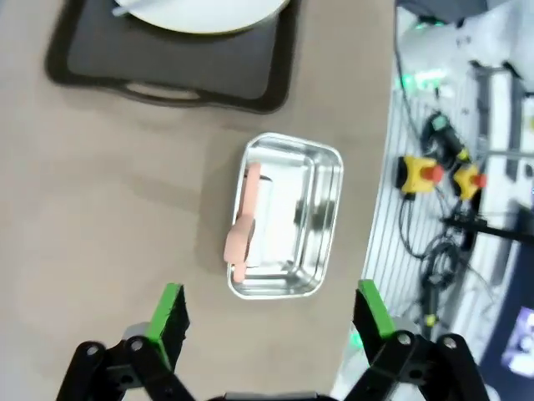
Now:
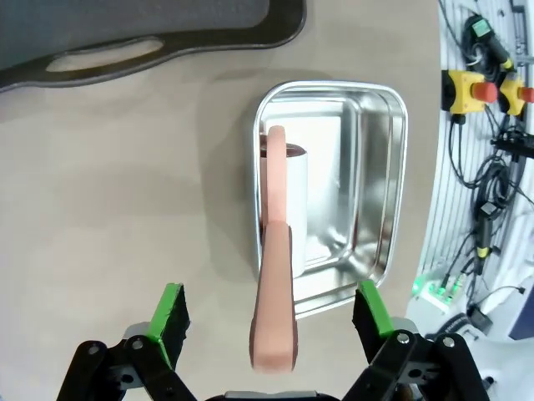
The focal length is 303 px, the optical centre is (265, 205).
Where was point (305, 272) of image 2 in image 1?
[261, 276]
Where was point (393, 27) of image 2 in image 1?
[349, 113]
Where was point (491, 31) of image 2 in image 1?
[447, 125]
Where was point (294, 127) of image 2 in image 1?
[268, 169]
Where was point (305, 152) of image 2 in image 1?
[272, 181]
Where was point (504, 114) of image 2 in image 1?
[457, 200]
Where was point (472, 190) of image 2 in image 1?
[420, 261]
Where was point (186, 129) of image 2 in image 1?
[199, 153]
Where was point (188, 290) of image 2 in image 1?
[172, 269]
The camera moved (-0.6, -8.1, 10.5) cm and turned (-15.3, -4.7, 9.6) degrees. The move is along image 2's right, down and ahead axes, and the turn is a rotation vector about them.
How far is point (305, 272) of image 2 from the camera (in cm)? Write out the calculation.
In image 1: (261, 276)
Lens distortion: small
Corrected for the turn = (261, 276) rotated by (15.3, 4.7, -9.6) degrees = (291, 192)
Shift in y = 192 - 272 = -80 px
Pixels from centre = 192 - 205 = -13 px
Depth = (focal length * move down - pixels from centre * move ahead) / shift = (303 * (-8.1) - (-13) * 10.5) / (-80) = (-2454.3 - (-136.5)) / (-80) = -2317.8 / (-80) = 29.0 cm
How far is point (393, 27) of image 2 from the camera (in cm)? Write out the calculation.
In image 1: (349, 113)
Lens distortion: too large to triangulate
Depth by eye ~ 24.6 cm
